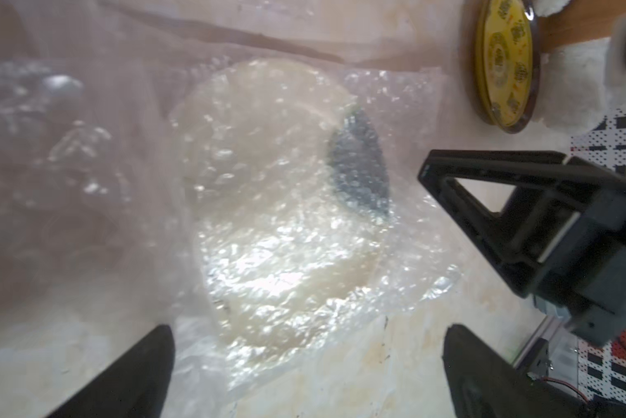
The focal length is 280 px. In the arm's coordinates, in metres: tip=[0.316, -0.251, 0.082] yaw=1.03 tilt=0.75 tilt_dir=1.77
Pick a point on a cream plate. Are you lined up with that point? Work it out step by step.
Cream plate: at (272, 213)
Spot straight below the gripper: (235, 284)
Offset right in the image ≈ 0.021 m
Offset up in the image ≈ 0.035 m
Image right, in the arm's axes = (cos(yaw), sin(yaw)) = (cos(1.03), sin(1.03)) = (0.515, 0.857)
Image up, in the arm's axes = (-sin(yaw), cos(yaw)) = (-0.857, 0.515)
Move = offset right × image right + offset up × image up = 0.021 × (0.515, 0.857) + 0.035 × (-0.857, 0.515) = (-0.019, 0.036) m
Target = tip + move = (0.316, -0.251) + (-0.019, 0.036) = (0.297, -0.215) m
Distance to move = √((-0.019)² + 0.036²) = 0.041 m
Lined up (within 0.02 m)? 0.041 ≥ 0.02, so no
